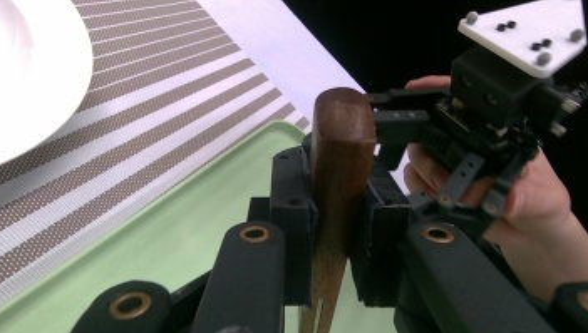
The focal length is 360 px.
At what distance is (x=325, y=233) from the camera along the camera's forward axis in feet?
0.303

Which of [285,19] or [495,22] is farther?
[285,19]

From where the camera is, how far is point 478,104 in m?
0.208

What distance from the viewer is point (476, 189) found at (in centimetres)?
20.3

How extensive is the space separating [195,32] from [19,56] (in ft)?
0.598

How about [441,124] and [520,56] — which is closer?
[520,56]

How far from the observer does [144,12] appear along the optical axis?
345 millimetres

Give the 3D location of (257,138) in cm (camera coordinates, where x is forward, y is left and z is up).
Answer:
(33.5, 3.4, 2.6)

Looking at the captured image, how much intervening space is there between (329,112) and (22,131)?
0.181 meters

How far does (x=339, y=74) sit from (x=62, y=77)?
378mm

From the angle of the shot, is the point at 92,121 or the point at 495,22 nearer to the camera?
the point at 495,22

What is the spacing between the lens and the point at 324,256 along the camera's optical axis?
9.7 cm

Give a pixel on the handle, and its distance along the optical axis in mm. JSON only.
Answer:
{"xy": [342, 181], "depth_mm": 83}

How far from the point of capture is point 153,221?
0.769ft

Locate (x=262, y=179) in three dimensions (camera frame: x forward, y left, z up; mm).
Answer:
(317, 28, -12)

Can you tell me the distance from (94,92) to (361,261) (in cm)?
25.2

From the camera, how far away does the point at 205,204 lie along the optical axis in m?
0.267

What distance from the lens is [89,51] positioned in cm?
23.4
